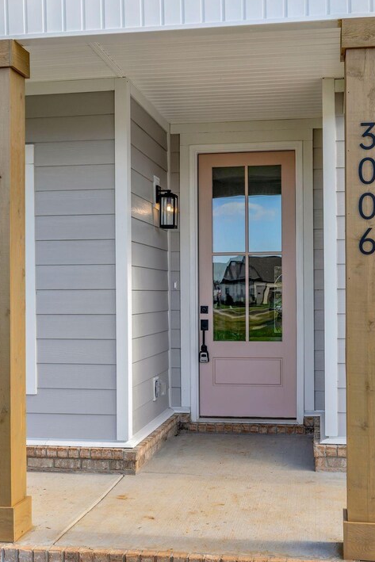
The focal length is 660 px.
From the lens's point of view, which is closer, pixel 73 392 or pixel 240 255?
pixel 73 392

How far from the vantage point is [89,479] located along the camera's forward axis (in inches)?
155

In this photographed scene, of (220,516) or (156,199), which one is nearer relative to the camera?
(220,516)

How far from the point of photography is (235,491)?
367cm

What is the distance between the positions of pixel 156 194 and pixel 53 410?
5.68 ft

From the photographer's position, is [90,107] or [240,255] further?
[240,255]

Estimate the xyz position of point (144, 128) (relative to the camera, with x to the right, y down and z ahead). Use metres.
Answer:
(-0.30, -1.06, 4.62)

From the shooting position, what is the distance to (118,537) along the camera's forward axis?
297cm

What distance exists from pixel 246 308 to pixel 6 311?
2572 mm

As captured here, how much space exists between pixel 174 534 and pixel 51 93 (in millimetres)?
2816

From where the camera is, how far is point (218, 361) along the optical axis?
521 cm

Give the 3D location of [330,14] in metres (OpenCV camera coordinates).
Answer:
(0.60, -1.11, 2.77)

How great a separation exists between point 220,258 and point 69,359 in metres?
1.61

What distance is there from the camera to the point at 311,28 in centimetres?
285

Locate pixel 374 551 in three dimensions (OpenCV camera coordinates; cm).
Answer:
(76, 110, 265)

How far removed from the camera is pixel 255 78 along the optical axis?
13.6 feet

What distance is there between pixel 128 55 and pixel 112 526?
252cm

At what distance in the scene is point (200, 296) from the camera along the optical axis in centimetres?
527

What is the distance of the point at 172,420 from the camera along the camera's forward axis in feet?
16.4

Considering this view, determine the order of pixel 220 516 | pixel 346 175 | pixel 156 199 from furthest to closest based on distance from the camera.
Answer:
1. pixel 156 199
2. pixel 220 516
3. pixel 346 175

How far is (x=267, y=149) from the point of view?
203 inches

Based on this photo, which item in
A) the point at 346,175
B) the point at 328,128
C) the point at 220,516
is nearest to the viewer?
the point at 346,175

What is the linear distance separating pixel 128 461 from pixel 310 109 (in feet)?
9.27
